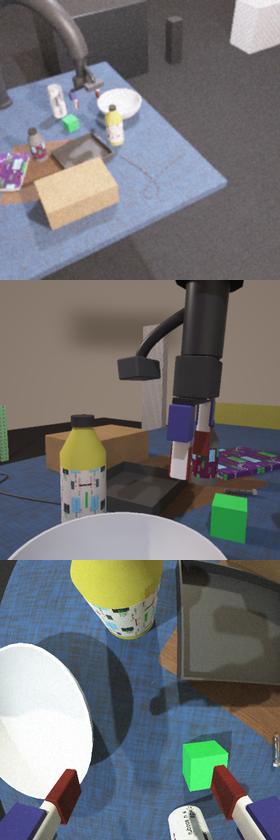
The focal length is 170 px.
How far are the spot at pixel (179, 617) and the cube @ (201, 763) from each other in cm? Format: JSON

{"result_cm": 16.1}

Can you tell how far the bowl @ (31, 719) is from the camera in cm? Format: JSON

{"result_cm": 20.7}

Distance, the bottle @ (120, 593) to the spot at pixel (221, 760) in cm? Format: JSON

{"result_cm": 17.9}

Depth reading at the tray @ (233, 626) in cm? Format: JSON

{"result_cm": 18.5}

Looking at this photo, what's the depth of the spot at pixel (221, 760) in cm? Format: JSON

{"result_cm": 16.6}

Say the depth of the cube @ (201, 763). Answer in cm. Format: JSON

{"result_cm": 16.7}

